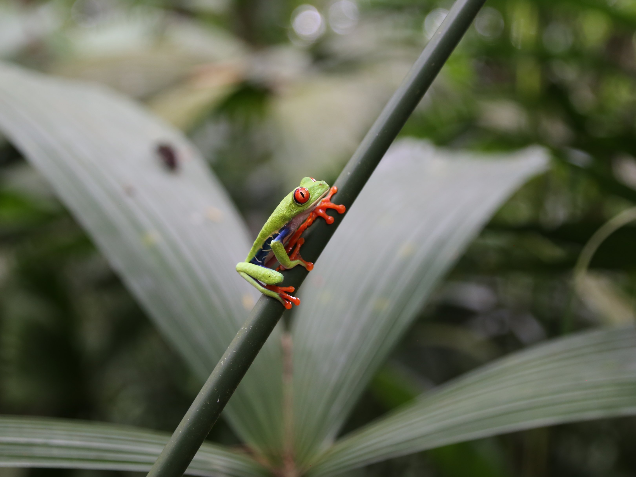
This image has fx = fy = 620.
Q1. the depth at the green leaf blade at (387, 273)?
A1. 27.7cm

Q2. the depth at the frog at (287, 239)?
A2. 24.5cm

Q3. Can the hand, opened 1cm, get around the frog at (287, 239)?
A3. no

